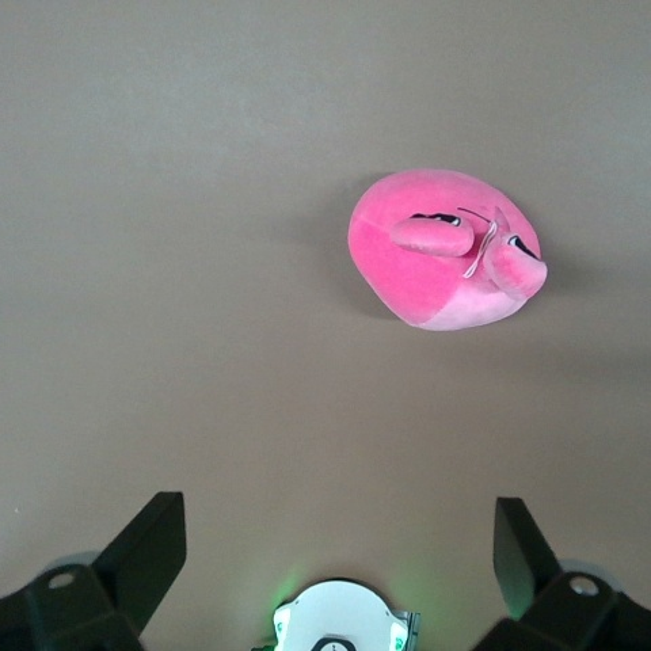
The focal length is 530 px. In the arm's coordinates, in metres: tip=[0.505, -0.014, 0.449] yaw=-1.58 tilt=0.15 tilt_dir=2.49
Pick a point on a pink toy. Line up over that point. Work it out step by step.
Pink toy: at (445, 250)
Going straight down, the gripper lands at: (398, 306)
Offset right in the picture: about 0.042 m
Offset up in the picture: about 0.072 m
Picture right, in the arm's axes = (cos(yaw), sin(yaw)) = (cos(-1.58), sin(-1.58)) = (-0.009, -1.000)
Picture up, in the arm's axes = (-sin(yaw), cos(yaw)) = (1.000, -0.009)
Move = offset right * picture right + offset up * picture up = 0.042 * (-0.009, -1.000) + 0.072 * (1.000, -0.009) = (0.072, -0.043) m
New position = tip + move = (0.505, -0.014) + (0.072, -0.043) = (0.577, -0.057) m
Distance to move = sqrt(0.072^2 + (-0.043)^2) = 0.084 m
Already lined up (within 0.02 m)? 0.084 >= 0.02, so no
